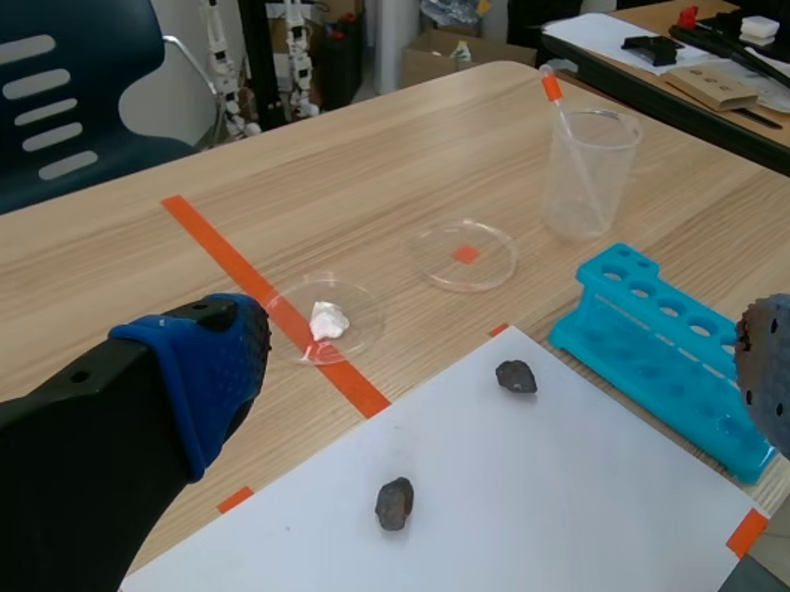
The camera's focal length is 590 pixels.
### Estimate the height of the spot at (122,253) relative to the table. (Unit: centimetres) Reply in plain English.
Its height is 0.0 centimeters.

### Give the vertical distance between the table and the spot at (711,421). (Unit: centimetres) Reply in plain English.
Its height is 1.8 centimeters.

